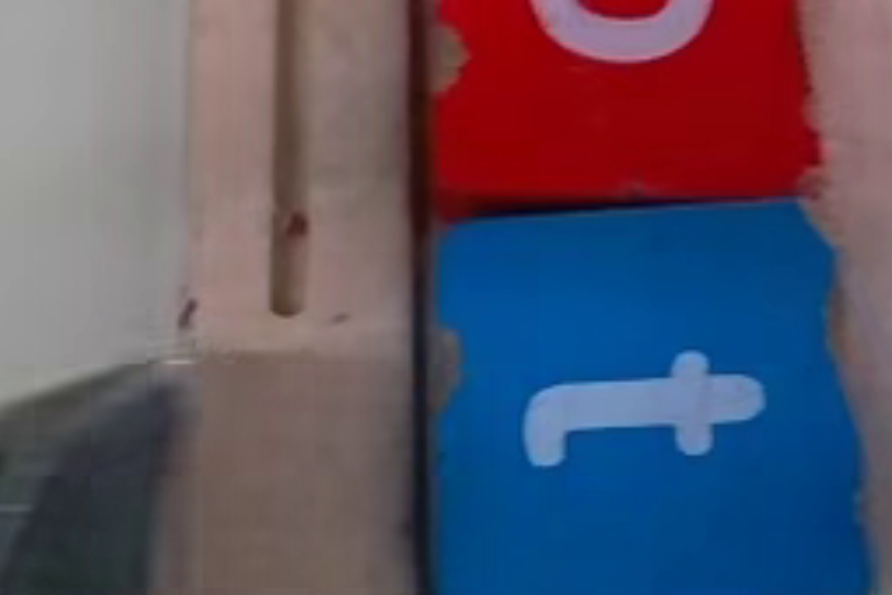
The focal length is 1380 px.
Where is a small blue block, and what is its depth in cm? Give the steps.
Location: (645, 456)
Edge pixels: (436, 436), (848, 415)
Span in pixels = sqrt((848 - 436)**2 + (436 - 415)**2) = 413 px
Physical span ~ 3.0 cm
Depth = focal length * physical span / span in pixels = 1380 * 3.0 / 413 = 10.0 cm
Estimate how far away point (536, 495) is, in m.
0.099
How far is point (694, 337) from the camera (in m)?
0.102
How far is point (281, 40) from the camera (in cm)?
11.5
